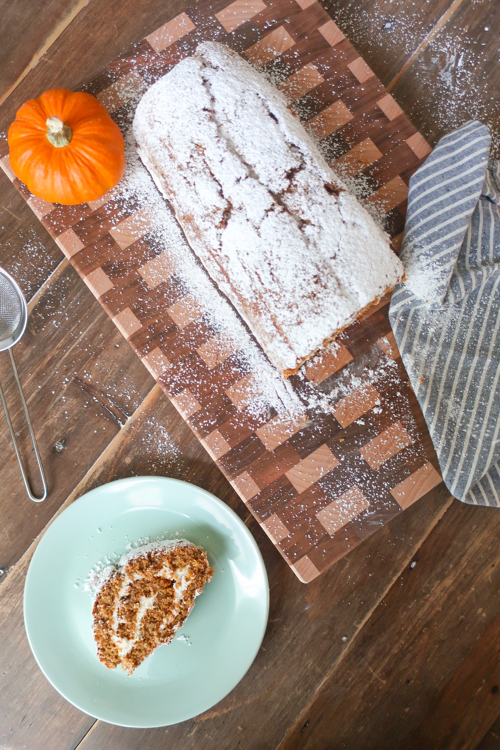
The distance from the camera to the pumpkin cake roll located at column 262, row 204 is 0.38 metres.
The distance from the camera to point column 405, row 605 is 0.46 metres.
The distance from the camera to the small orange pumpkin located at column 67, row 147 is 0.37 metres.
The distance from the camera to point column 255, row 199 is 0.38 metres.
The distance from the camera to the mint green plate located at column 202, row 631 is 0.44 metres.
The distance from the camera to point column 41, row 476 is 0.44 metres.
